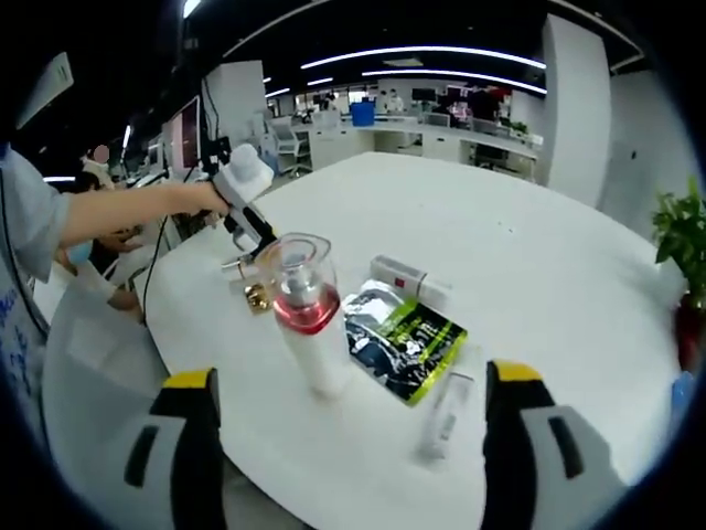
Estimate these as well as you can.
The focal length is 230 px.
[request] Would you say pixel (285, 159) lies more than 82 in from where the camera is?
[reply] yep
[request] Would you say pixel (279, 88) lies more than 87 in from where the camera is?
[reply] yep
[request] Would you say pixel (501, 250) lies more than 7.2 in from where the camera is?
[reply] yep
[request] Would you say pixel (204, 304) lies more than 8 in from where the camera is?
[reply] yep
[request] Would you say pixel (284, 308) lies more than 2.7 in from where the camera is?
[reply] yep
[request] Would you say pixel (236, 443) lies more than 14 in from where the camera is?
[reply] nope
